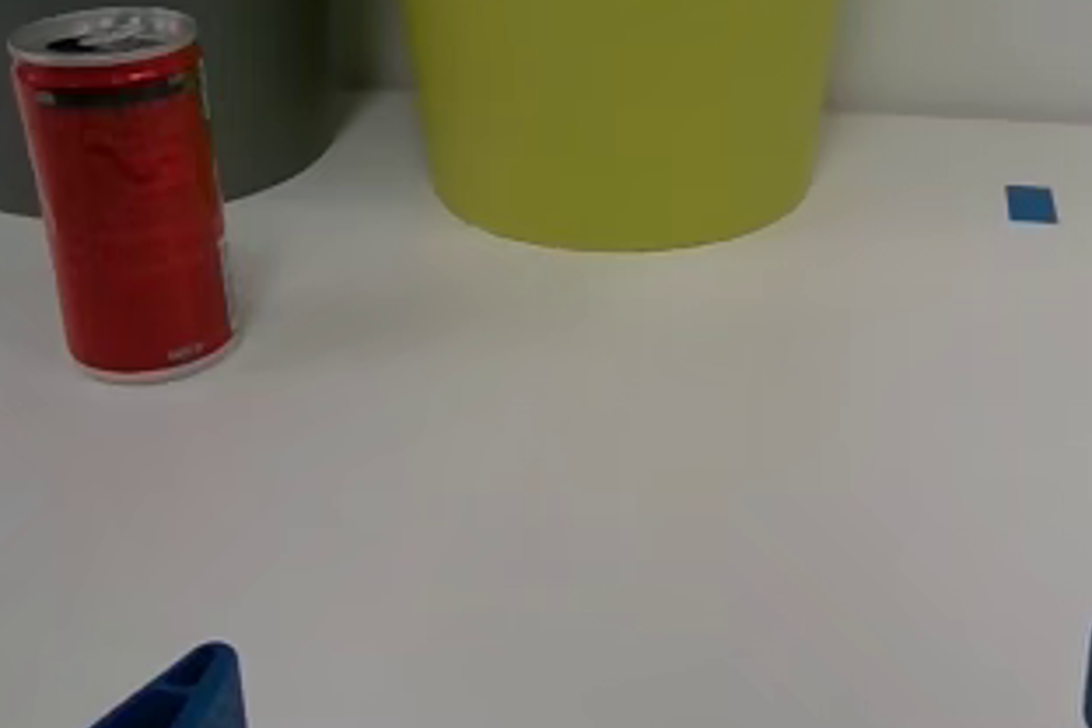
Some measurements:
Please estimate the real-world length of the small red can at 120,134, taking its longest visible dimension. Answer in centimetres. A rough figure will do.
Roughly 11 cm.
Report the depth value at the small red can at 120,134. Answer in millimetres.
Roughly 384 mm.
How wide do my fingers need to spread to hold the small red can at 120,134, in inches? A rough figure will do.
Roughly 2 in.
